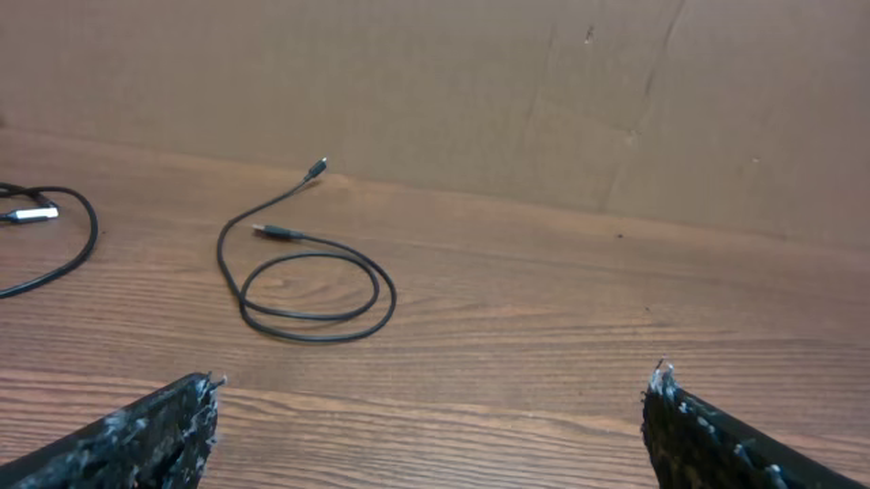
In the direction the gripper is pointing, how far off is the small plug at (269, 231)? about 331 millimetres
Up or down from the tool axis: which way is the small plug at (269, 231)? down
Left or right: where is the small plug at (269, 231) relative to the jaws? left
